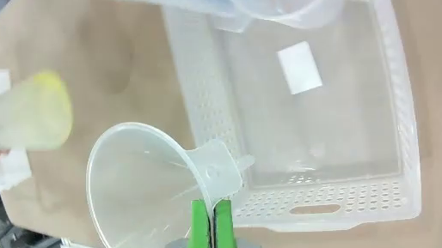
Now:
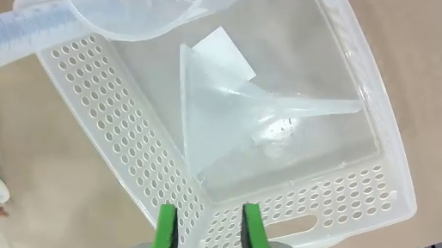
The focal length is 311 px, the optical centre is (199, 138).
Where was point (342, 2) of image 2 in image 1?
[395, 37]
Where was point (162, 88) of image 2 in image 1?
[245, 78]
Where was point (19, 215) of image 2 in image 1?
[60, 161]
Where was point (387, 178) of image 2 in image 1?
[401, 190]
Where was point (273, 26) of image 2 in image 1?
[343, 51]
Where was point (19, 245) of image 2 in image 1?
[47, 192]
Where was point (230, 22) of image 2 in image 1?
[312, 40]
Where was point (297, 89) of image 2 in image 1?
[348, 104]
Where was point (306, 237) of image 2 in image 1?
[329, 218]
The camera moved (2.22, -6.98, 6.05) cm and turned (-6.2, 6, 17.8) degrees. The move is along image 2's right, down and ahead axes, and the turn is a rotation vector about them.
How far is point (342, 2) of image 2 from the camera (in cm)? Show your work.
Same point in image 1: (395, 37)
Lens distortion: too large to triangulate
Depth ≈ 14.8 cm
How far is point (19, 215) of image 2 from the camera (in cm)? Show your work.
Same point in image 1: (60, 161)
Lens distortion: too large to triangulate
Depth ≈ 52.3 cm
